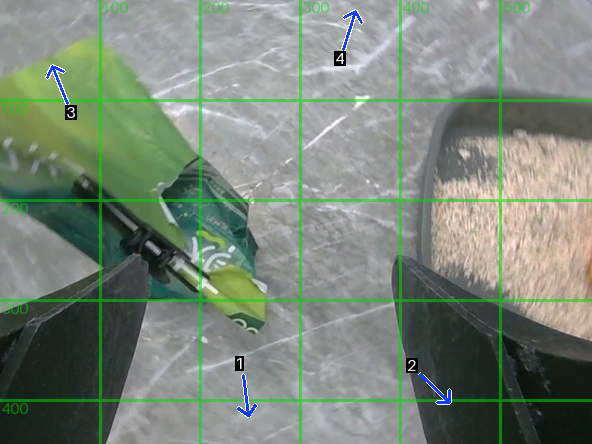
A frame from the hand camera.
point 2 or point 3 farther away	point 3
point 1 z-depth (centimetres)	40
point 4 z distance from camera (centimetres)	48
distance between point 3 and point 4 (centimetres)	33
